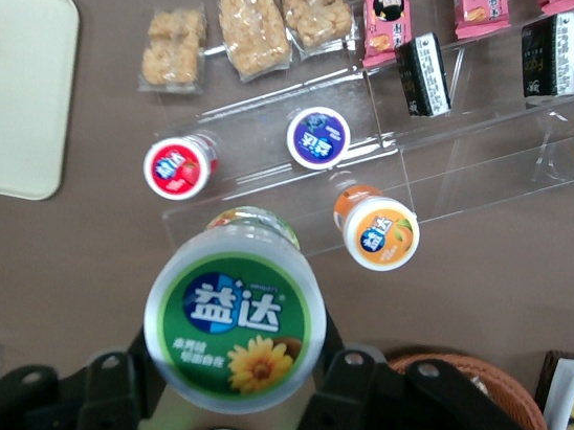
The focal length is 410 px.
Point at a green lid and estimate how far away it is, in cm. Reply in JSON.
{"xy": [235, 331], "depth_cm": 11.7}
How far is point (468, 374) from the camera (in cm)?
54.9
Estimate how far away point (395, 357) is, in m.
0.562
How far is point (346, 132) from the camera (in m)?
0.351
